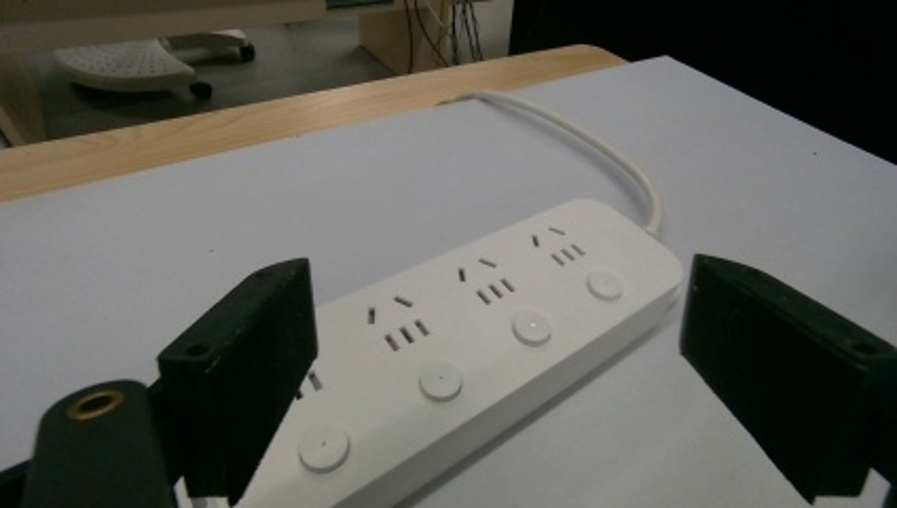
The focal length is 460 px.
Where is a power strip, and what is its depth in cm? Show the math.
Location: (462, 341)
Edge pixels: (390, 278), (494, 435)
Span in pixels = √((494 − 390)² + (435 − 278)²) = 188 px
Real span ≈ 7.2 cm
Depth = focal length × real span / span in pixels = 460 × 7.2 / 188 = 17.6 cm
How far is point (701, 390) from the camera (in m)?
0.198
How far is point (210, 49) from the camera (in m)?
1.754
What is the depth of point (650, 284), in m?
0.198
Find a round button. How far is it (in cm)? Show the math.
Location: (324, 439)
Edge pixels: (299, 448), (348, 448)
Span in pixels = 348 − 299 = 49 px
Real span ≈ 1.4 cm
Depth = focal length × real span / span in pixels = 460 × 1.4 / 49 = 13.1 cm
